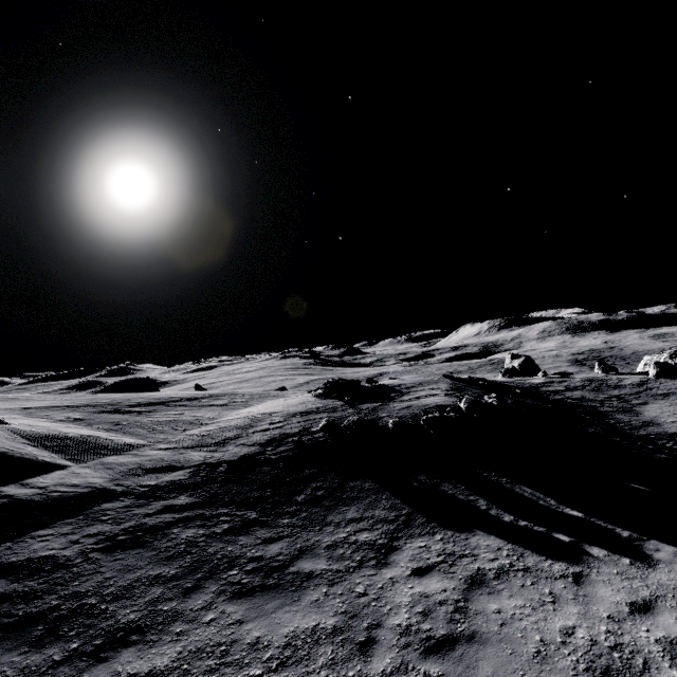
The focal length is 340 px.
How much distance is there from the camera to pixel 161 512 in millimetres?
10922

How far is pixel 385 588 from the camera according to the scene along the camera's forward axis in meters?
7.47

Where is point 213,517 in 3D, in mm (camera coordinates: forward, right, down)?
(10617, -3932, 5624)

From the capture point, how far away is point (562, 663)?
548 cm

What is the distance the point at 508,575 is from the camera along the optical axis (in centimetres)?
755

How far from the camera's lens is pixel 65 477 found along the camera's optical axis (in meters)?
13.0

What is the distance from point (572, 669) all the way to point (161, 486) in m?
12.9

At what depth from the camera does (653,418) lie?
16875 mm

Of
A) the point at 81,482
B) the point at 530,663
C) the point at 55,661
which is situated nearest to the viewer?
the point at 530,663

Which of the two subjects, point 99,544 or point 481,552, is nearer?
point 481,552

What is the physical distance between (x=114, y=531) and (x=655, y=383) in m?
32.0

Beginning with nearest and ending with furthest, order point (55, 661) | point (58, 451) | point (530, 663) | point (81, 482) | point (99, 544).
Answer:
1. point (530, 663)
2. point (55, 661)
3. point (99, 544)
4. point (81, 482)
5. point (58, 451)

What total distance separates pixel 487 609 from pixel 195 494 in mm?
9830

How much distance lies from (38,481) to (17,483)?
0.57 m

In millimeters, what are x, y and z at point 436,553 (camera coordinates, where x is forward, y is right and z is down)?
(8531, 2466, 5425)

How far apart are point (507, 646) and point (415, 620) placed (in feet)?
5.26

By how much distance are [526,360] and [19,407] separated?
2334 inches

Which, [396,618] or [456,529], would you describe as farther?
[456,529]

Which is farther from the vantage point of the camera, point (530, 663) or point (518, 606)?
point (518, 606)

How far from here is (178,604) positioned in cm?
724

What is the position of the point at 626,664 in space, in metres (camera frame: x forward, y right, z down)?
(5.38, 4.58, 5.18)

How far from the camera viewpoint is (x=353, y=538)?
9.38m

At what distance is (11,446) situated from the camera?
14.2 m
